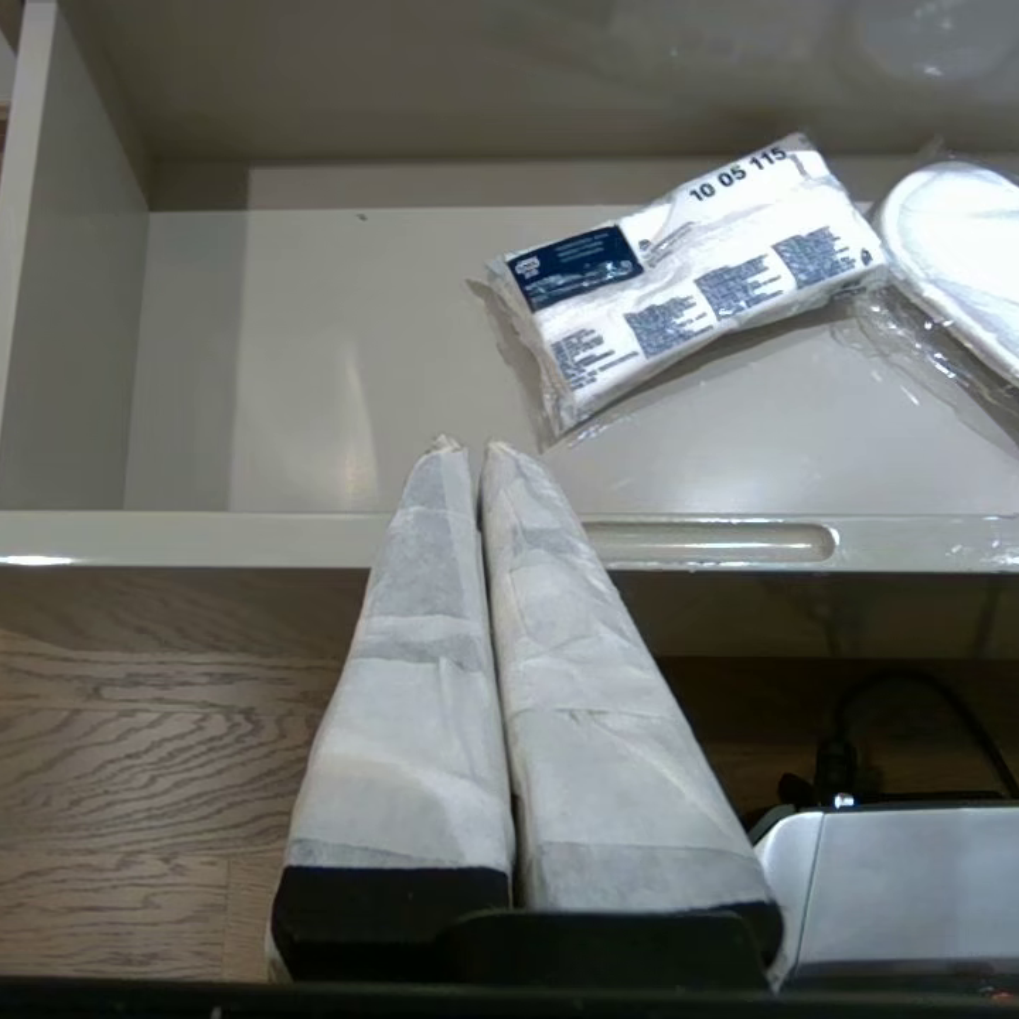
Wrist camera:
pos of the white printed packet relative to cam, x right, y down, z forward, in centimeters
(18.9, -15.1, 50.2)

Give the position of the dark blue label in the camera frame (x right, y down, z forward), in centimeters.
(10.4, -14.7, 52.2)

